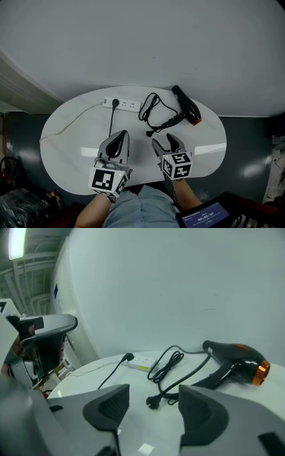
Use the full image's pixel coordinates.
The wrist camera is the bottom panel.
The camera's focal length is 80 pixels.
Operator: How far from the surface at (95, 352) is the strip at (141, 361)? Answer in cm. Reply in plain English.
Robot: The strip at (141, 361) and the surface at (95, 352) are 58.9 centimetres apart.
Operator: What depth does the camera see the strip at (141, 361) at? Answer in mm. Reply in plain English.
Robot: In this image, the depth of the strip at (141, 361) is roughly 299 millimetres.
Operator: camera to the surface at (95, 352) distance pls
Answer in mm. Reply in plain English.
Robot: The surface at (95, 352) lies at roughly 704 millimetres from the camera.
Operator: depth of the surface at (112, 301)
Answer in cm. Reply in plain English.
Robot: Measured from the camera, the surface at (112, 301) is 38.7 centimetres away.
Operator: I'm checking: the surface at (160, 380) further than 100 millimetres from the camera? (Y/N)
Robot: Y.
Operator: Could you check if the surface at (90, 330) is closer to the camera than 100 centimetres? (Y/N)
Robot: Y.
